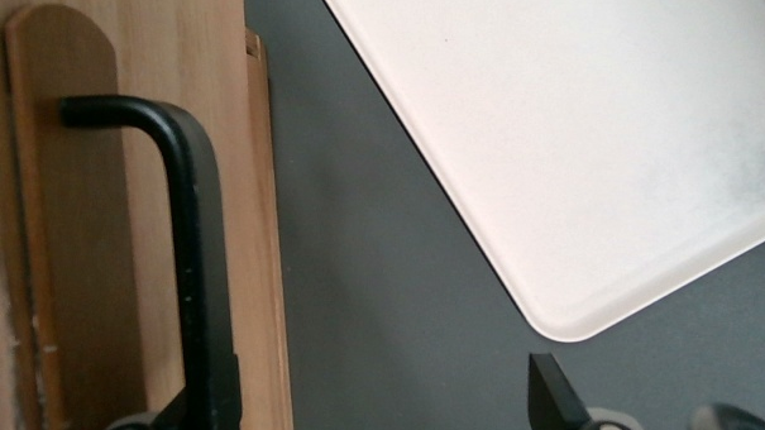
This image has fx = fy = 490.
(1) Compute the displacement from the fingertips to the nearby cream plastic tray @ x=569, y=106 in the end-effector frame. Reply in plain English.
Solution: 12.5 centimeters right, 9.1 centimeters up and 21.7 centimeters forward to reach the nearby cream plastic tray @ x=569, y=106.
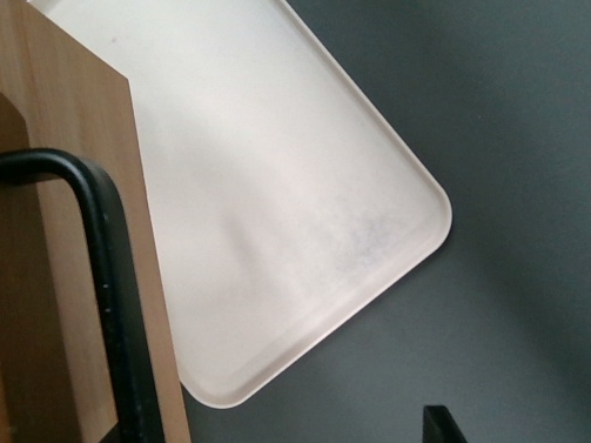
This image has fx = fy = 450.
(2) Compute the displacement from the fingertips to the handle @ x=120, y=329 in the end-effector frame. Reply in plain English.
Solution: 3.9 centimeters left, 4.0 centimeters up and 3.5 centimeters back to reach the handle @ x=120, y=329.
